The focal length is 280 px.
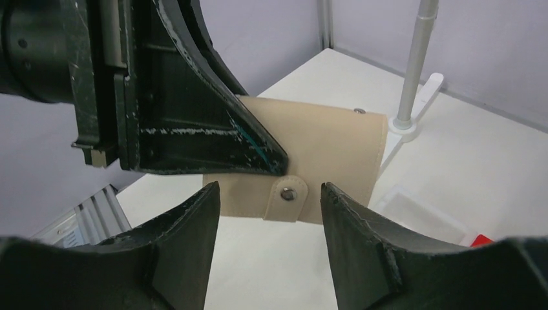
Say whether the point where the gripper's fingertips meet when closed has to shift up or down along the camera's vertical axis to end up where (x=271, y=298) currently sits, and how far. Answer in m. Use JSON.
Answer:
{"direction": "down", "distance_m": 0.206}

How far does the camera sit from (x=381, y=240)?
73 millimetres

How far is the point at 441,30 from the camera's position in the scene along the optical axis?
577 mm

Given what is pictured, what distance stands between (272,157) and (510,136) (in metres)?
0.586

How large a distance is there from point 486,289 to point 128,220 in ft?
2.135

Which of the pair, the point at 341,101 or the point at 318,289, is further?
the point at 341,101

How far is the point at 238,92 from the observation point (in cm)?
16.7

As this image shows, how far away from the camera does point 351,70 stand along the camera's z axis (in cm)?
74.3

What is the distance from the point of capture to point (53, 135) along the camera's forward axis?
1.742 ft

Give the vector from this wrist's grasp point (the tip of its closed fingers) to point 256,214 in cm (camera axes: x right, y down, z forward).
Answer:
(-0.8, 2.0, 2.7)

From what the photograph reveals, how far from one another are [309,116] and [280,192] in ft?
0.158

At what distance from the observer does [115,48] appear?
0.120m

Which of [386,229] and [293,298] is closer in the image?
[386,229]

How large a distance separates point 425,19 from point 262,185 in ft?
1.197

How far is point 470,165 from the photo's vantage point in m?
0.506

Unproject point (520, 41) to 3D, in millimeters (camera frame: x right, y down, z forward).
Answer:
(432, -199, 483)

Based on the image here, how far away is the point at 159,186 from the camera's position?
626 millimetres

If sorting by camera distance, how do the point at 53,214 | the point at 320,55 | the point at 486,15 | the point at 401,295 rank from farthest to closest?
1. the point at 320,55
2. the point at 53,214
3. the point at 486,15
4. the point at 401,295

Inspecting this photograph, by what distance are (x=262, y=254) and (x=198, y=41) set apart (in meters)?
0.401

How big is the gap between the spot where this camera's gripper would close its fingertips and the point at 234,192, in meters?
0.030

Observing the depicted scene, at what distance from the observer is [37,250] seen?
0.126 feet

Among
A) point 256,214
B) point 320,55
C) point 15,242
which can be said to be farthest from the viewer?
point 320,55

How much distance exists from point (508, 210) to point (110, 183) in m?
0.794

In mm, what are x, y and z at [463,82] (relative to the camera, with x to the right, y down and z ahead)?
(415, -159, 604)

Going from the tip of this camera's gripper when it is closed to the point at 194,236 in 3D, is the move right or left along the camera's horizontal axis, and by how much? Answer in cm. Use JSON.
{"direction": "left", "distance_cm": 2.6}

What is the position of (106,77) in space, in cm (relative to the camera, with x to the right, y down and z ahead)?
(-7.5, -3.6, 12.5)

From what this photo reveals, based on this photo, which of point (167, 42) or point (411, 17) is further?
point (411, 17)
